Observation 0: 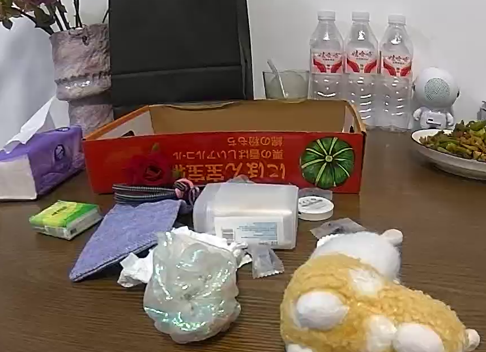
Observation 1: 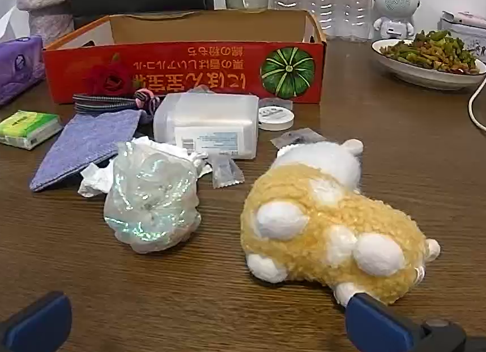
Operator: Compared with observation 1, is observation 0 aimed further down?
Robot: No.
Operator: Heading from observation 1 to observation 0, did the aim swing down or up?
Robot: Up.
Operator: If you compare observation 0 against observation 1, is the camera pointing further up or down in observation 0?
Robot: Up.
